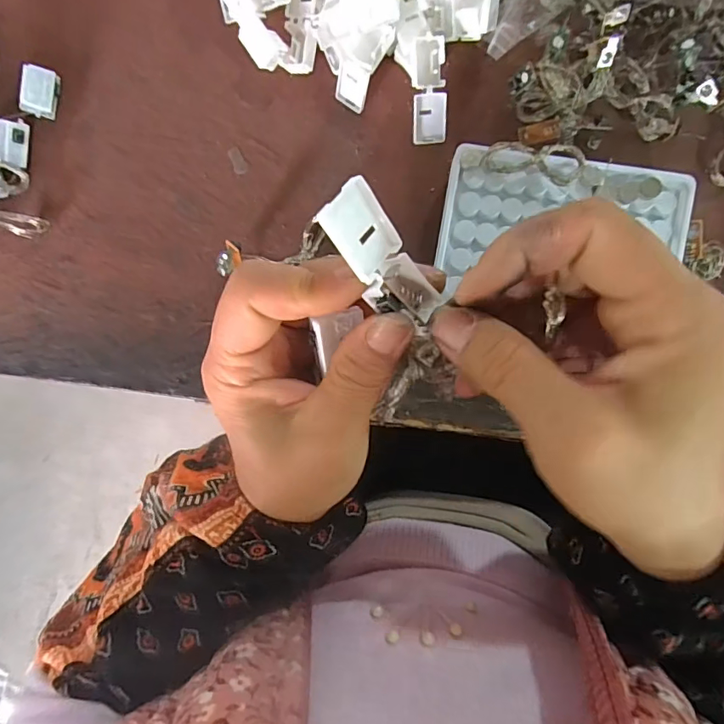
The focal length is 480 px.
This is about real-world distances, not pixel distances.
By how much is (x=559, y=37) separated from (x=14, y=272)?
0.364 m

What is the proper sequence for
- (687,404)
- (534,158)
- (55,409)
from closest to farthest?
(687,404) < (534,158) < (55,409)

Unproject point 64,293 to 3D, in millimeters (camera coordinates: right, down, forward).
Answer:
(-196, -45, 319)

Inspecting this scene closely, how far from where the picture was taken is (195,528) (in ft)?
0.663

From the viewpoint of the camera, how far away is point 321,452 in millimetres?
177

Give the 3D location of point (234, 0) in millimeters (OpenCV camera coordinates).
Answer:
(-77, -217, 289)

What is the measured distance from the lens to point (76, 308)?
319mm

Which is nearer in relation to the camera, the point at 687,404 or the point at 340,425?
the point at 687,404

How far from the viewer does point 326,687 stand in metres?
0.211

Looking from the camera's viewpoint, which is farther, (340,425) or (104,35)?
(104,35)

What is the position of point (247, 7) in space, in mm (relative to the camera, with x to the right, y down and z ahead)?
(-67, -209, 285)

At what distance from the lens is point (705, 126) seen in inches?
11.56

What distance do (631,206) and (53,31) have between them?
37.7cm

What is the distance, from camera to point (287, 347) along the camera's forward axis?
0.189 m

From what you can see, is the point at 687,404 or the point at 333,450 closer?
the point at 687,404

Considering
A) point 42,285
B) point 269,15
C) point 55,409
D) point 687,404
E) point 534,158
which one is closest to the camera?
point 687,404

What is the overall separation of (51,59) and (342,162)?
204 mm

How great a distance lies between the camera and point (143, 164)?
31.6 centimetres

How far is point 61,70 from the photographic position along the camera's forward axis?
0.315 metres

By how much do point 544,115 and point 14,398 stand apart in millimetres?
1233

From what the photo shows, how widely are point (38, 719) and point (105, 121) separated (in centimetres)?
34.2

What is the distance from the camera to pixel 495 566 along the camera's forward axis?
1.040 ft

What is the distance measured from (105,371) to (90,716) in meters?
0.191
